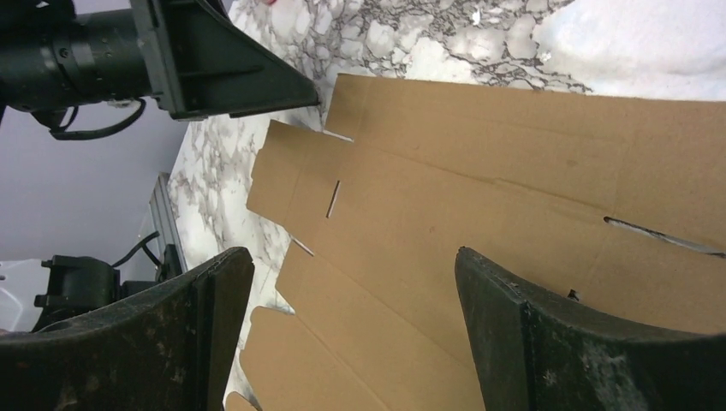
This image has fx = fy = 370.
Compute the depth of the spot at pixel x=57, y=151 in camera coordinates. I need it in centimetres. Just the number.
58.8
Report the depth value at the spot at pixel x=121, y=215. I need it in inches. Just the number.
27.5
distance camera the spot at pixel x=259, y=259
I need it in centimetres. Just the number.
35.7
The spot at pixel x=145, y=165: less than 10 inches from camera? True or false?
false
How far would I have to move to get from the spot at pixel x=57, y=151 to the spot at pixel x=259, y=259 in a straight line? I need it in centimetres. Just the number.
47.6
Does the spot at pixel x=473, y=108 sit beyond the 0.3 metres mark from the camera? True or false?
false
